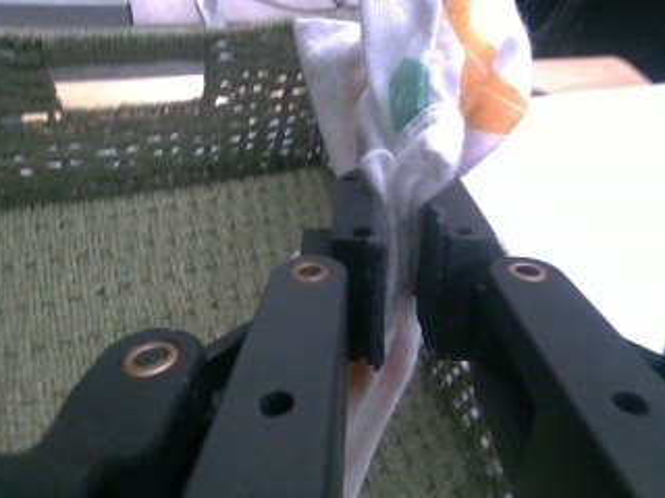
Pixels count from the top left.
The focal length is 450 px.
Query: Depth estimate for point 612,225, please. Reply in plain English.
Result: I'd estimate 398 mm.
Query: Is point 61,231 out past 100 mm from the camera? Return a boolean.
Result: True
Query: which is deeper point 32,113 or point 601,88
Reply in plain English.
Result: Point 601,88 is farther.
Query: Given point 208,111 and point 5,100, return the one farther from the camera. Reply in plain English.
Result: My answer is point 208,111.
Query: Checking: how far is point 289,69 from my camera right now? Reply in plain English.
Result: Close to 299 mm.
